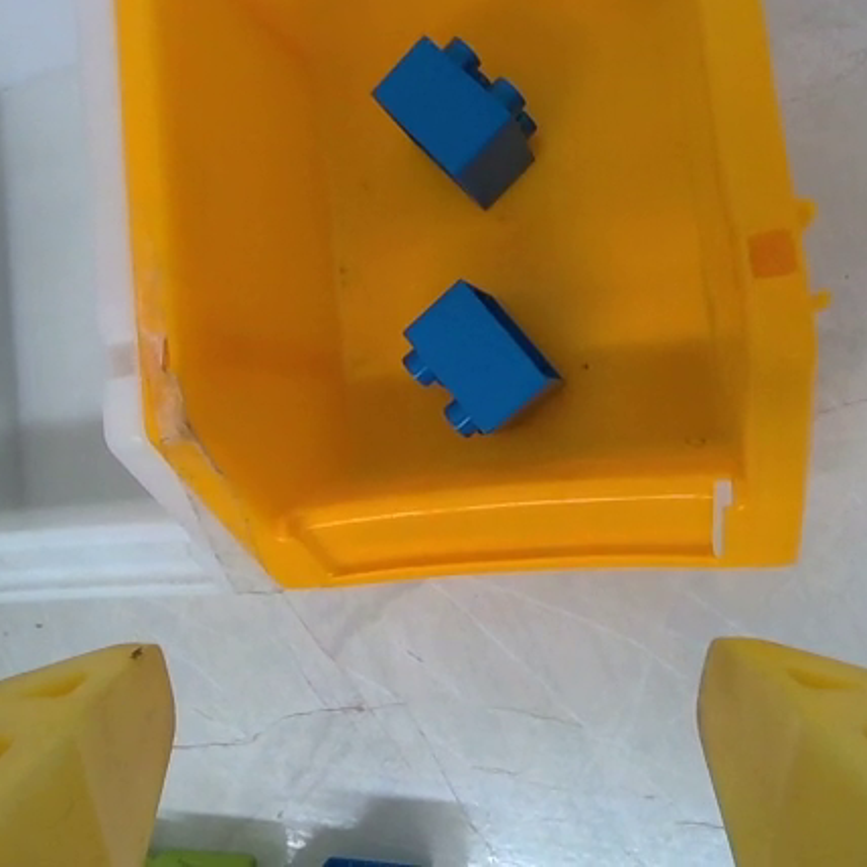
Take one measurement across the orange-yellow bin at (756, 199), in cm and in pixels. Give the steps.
Physical size: about 12.3 cm
Opposite edges: (132, 245), (810, 213)
Size in the image = sqrt((810 - 132)^2 + (245 - 213)^2) = 679 px
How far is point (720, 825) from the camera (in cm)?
19.3
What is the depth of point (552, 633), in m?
0.208
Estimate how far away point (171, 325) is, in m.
0.155
